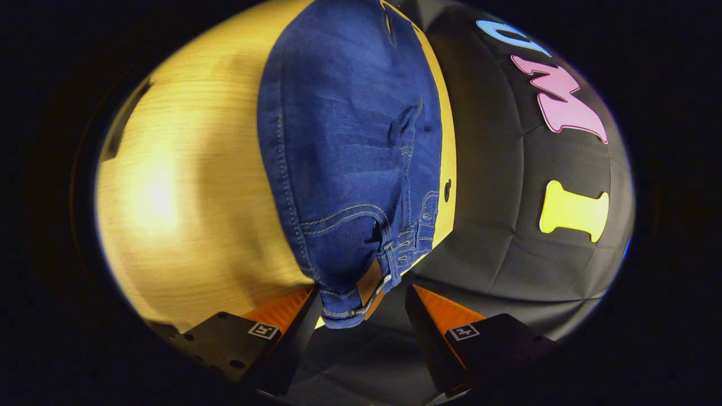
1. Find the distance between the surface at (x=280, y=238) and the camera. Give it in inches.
4.3 in.
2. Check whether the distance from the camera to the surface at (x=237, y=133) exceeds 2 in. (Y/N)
Y.
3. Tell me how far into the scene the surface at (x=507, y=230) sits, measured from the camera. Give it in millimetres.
420 mm.
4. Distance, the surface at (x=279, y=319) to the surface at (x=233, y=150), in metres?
0.112 m.
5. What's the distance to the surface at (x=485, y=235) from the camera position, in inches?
18.8 in.
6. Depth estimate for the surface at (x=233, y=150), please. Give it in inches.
3.0 in.
